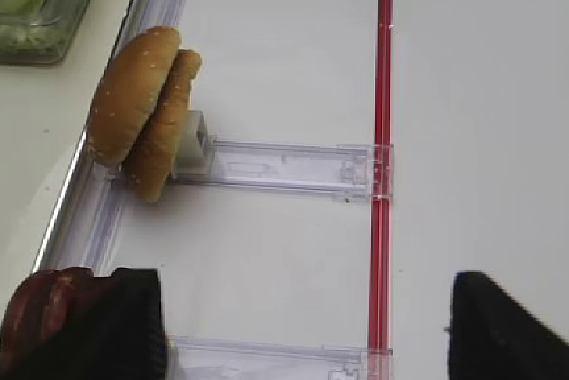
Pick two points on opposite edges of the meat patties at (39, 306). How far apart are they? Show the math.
Physical size ≈ 4.9 cm
Edges: (0, 342), (83, 268)
Size in the image = √((83 - 0)² + (342 - 268)²) = 111 px
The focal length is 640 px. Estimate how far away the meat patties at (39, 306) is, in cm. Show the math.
Depth = focal length × physical size / size in the image = 640 × 4.9 / 111 = 28.3 cm
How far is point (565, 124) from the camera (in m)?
0.42
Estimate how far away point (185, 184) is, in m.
0.40
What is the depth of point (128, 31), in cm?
46.4
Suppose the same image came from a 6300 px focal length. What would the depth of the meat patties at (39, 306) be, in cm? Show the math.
Depth = focal length × physical size / size in the image = 6300 × 4.9 / 111 = 278.1 cm
